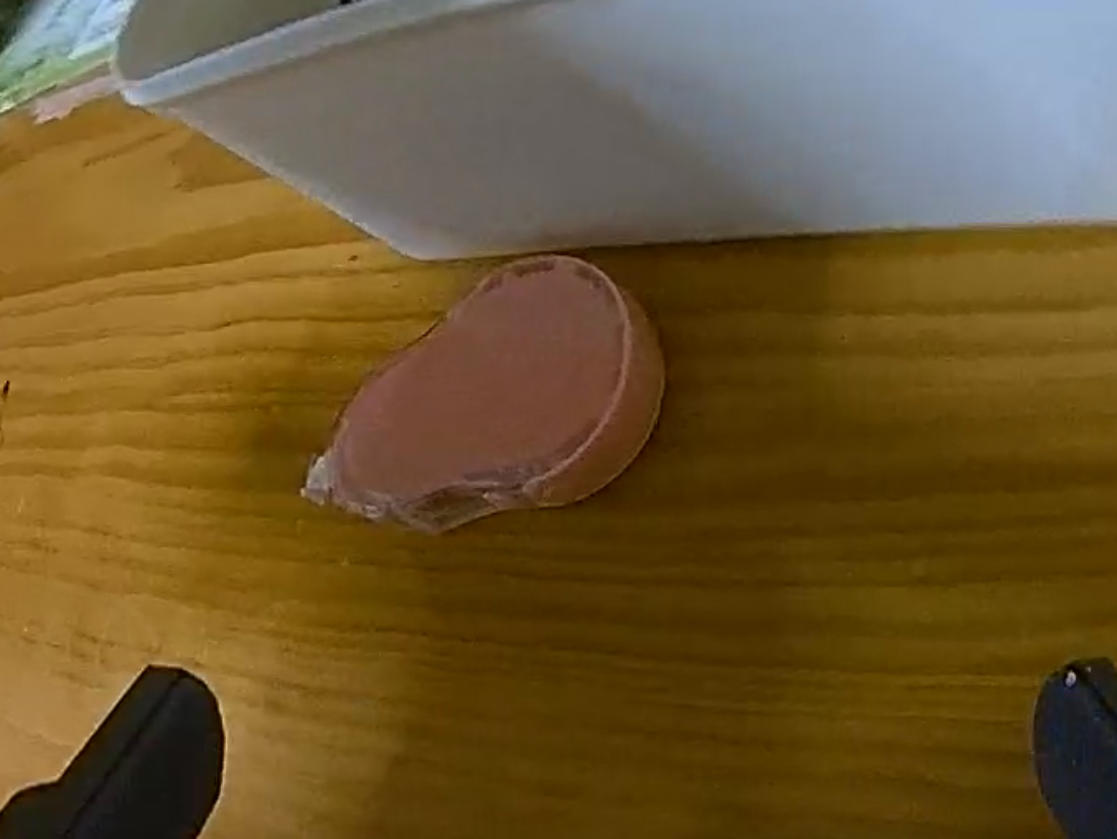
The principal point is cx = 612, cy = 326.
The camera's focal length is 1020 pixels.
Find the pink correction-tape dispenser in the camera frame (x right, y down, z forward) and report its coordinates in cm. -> -2.3, 0.2, 18.9
